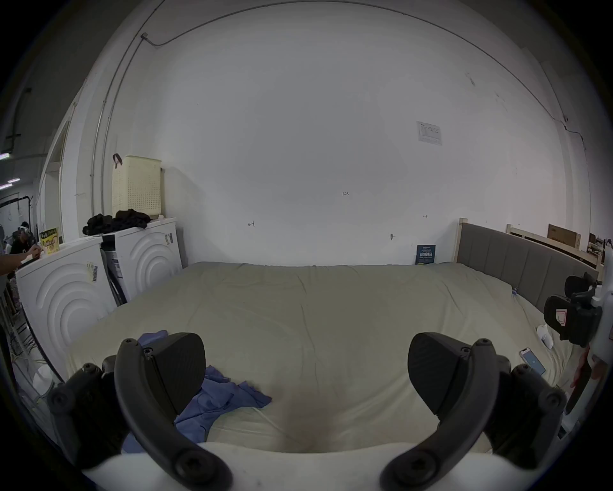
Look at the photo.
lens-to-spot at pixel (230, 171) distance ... 114.1 cm
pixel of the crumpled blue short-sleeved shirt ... (219, 395)
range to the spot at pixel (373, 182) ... 110.7 cm
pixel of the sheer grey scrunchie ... no sheer grey scrunchie in this image
